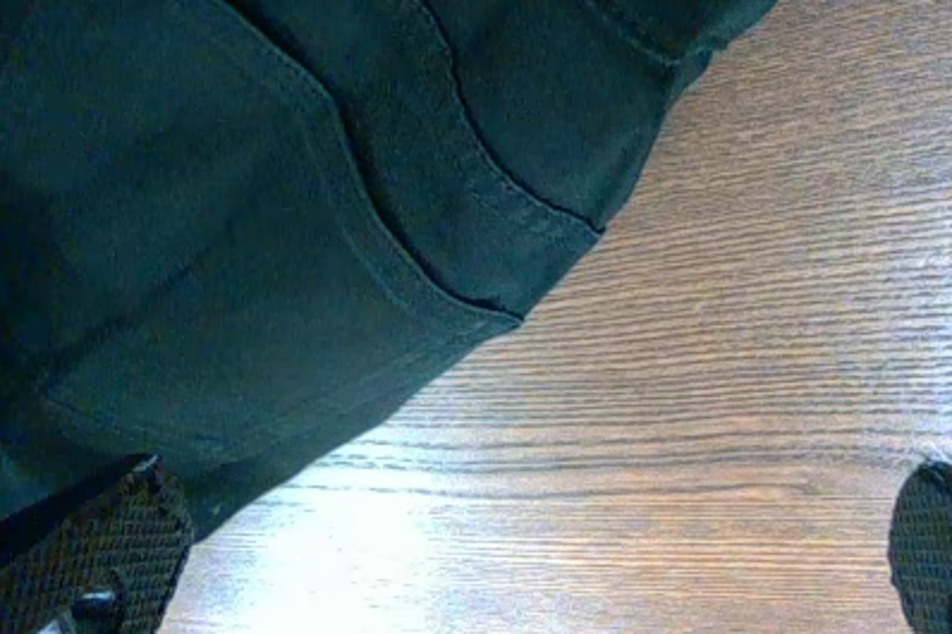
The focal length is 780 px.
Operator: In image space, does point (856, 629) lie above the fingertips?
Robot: No.
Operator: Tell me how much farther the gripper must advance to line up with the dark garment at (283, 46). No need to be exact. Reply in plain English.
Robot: Moving straight along its axis, the tool tip reaches the level of the dark garment at (283, 46) after 12 centimetres.
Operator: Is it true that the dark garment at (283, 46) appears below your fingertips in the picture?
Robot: No.
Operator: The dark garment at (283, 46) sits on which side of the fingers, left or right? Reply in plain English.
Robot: From the hand's current position, the dark garment at (283, 46) is to the left.
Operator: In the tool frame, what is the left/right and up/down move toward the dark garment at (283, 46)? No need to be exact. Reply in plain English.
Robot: Aligning the claw with the dark garment at (283, 46) in the gripper's frame takes 6 centimetres left and 3 centimetres up.
